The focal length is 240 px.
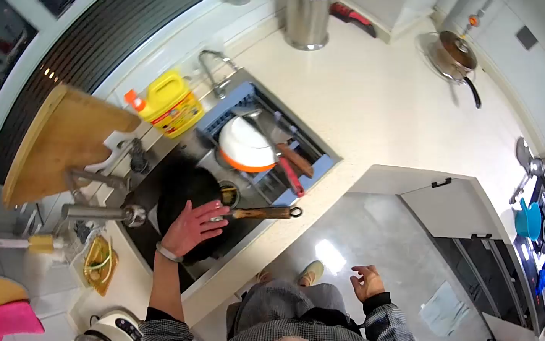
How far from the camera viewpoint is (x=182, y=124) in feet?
2.13

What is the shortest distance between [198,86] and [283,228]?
0.52 m

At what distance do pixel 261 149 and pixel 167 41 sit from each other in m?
0.48

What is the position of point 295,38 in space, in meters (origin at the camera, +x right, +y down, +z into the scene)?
(0.078, -0.466, 0.729)

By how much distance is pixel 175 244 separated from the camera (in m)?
0.43

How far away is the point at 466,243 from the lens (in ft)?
4.55

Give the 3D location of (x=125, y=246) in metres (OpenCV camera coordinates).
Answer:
(-0.478, 0.233, 0.619)

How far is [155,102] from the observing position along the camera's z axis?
516mm

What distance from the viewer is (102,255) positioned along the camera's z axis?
62.5cm

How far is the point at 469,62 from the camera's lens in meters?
0.58

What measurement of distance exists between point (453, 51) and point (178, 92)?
0.96m

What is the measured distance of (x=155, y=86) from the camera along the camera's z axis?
1.648 feet

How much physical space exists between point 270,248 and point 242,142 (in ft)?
0.98

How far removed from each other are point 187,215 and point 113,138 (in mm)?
324

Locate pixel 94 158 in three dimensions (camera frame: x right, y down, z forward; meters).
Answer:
(-0.521, -0.049, 0.542)

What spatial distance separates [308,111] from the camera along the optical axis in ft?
2.32

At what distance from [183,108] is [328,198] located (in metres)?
0.47

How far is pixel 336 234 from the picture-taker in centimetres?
137.6
